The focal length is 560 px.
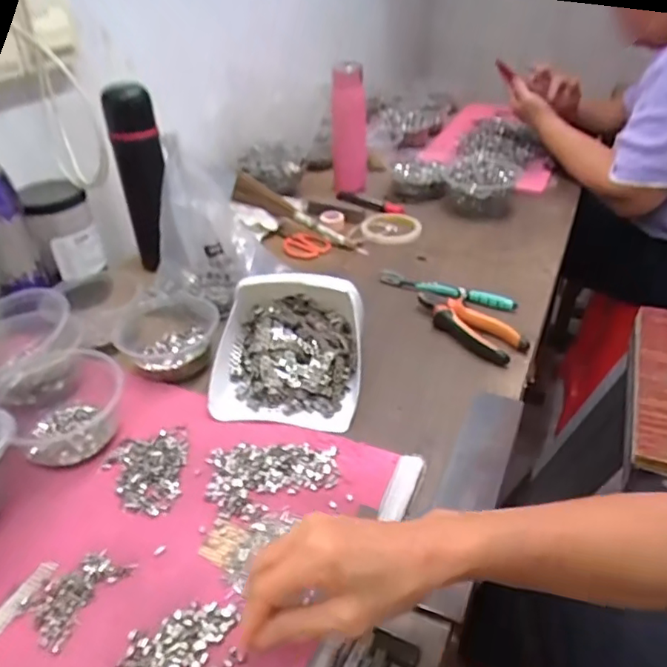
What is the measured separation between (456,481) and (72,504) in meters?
0.332

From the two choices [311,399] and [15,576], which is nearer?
[15,576]

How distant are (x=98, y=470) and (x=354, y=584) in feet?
0.966

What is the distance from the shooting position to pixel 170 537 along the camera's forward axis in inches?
17.86

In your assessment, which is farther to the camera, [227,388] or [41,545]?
[227,388]

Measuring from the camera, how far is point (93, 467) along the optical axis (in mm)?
511

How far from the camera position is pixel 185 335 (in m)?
0.670

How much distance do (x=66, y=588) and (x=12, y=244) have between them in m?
0.413

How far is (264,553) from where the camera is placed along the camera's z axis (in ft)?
1.123

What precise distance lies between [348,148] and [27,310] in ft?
2.133

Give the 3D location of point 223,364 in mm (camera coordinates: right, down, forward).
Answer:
(-117, 33, 599)

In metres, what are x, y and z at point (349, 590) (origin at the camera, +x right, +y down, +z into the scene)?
(0.009, 0.144, 0.316)

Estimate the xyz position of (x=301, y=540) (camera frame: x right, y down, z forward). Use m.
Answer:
(-0.019, 0.122, 0.331)

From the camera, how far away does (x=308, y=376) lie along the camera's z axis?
581 mm

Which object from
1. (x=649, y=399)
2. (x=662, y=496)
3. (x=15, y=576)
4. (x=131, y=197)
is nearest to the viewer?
(x=662, y=496)

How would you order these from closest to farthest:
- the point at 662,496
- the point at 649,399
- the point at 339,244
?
the point at 662,496 → the point at 649,399 → the point at 339,244

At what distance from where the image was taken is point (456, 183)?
3.293ft

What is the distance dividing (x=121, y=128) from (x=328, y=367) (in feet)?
1.372

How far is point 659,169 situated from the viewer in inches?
40.21

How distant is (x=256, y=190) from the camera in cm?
91.0

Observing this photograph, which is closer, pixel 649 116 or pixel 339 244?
pixel 339 244

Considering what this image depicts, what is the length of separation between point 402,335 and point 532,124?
730mm

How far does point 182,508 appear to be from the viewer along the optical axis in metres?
0.476
